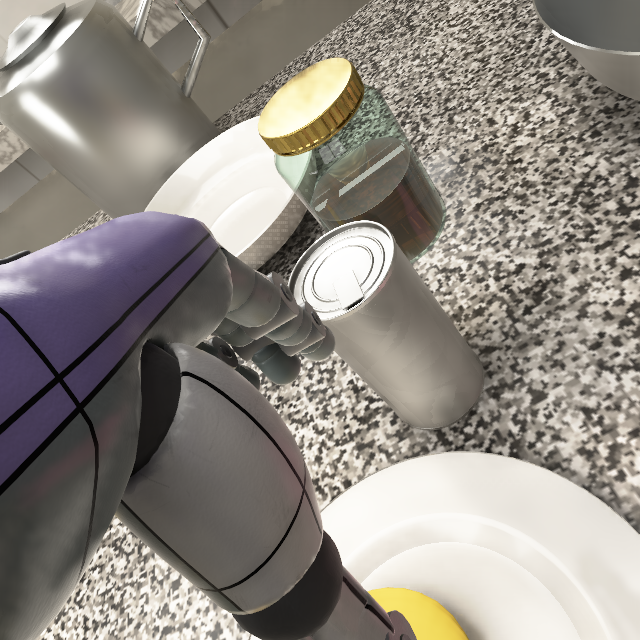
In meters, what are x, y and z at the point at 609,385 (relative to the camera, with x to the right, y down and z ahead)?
(0.176, 0.040, 0.360)

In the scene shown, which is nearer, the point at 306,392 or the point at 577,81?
the point at 306,392

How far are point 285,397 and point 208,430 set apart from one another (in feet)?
1.380

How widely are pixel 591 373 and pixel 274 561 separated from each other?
32.6cm

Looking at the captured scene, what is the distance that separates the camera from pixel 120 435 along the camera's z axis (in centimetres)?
7.5

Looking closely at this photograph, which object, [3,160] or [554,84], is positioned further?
[3,160]

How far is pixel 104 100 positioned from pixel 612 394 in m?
0.635

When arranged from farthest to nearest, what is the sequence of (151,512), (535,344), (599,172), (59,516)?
1. (599,172)
2. (535,344)
3. (151,512)
4. (59,516)

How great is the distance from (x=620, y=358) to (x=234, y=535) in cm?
33.9

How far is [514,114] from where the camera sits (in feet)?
1.809

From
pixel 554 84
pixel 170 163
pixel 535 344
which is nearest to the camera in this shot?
pixel 535 344

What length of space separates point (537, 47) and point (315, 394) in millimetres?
413

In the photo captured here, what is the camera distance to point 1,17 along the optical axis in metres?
1.115

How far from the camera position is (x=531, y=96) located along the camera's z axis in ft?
1.813

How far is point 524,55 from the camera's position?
0.594 m

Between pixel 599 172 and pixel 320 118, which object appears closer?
pixel 320 118

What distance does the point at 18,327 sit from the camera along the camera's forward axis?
0.069 metres

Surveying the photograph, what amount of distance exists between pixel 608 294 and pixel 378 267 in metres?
0.175

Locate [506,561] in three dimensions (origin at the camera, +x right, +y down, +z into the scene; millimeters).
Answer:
(104, 135, 330)

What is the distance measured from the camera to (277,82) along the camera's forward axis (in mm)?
893

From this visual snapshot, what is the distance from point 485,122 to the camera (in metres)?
0.568

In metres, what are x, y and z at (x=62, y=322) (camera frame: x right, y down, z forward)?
(-0.032, 0.000, 0.074)

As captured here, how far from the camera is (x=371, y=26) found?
2.707 feet
